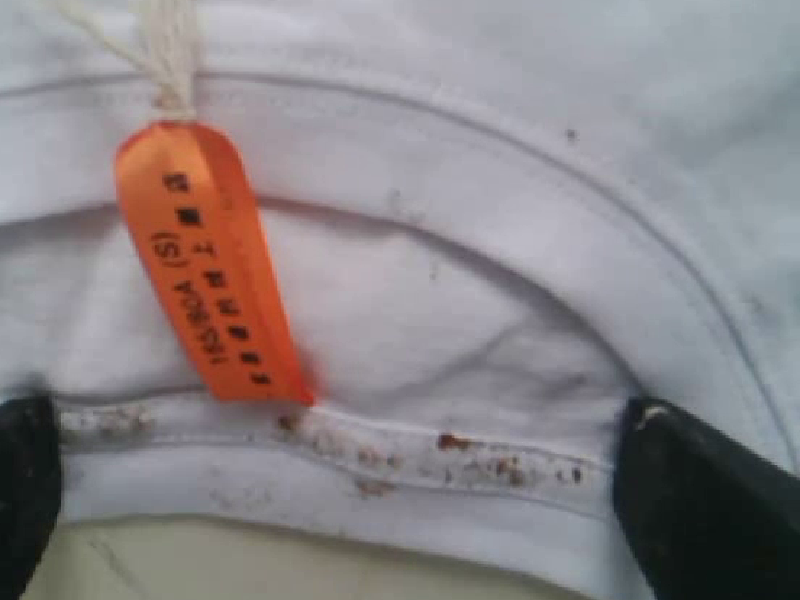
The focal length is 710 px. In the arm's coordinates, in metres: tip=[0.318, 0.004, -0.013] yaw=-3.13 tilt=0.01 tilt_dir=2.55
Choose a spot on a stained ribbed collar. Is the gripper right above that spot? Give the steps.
Stained ribbed collar: pixel (351, 452)
Going straight down, the gripper lands at: (343, 441)
Offset right in the picture ~ 0.001 m
Offset up in the picture ~ -0.002 m
Picture right, in the arm's axes = (cos(yaw), sin(yaw)) = (cos(-3.13), sin(-3.13)) = (-1.000, -0.012)
Picture up, in the arm's axes = (-sin(yaw), cos(yaw)) = (0.012, -1.000)
Move = offset right * picture right + offset up * picture up = 0.001 * (-1.000, -0.012) + (-0.002) * (0.012, -1.000) = (-0.001, 0.002) m
New position = tip + move = (0.318, 0.004) + (-0.001, 0.002) = (0.317, 0.006) m
Length of the move = sqrt((-0.001)**2 + 0.002**2) = 0.002 m
Lined up (within 0.02 m)? 0.002 < 0.02, so yes
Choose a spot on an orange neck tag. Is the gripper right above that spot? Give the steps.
Orange neck tag: pixel (213, 261)
Going straight down, the gripper lands at: (343, 441)
Offset right in the picture ~ -0.019 m
Offset up in the picture ~ 0.037 m
Picture right, in the arm's axes = (cos(yaw), sin(yaw)) = (cos(-3.13), sin(-3.13)) = (-1.000, -0.012)
Picture up, in the arm's axes = (-sin(yaw), cos(yaw)) = (0.012, -1.000)
Move = offset right * picture right + offset up * picture up = -0.019 * (-1.000, -0.012) + 0.037 * (0.012, -1.000) = (0.019, -0.037) m
New position = tip + move = (0.318, 0.004) + (0.019, -0.037) = (0.337, -0.033) m
Length of the move = sqrt(0.019**2 + (-0.037)**2) = 0.042 m
Lined up (within 0.02 m)? 0.042 >= 0.02, so no
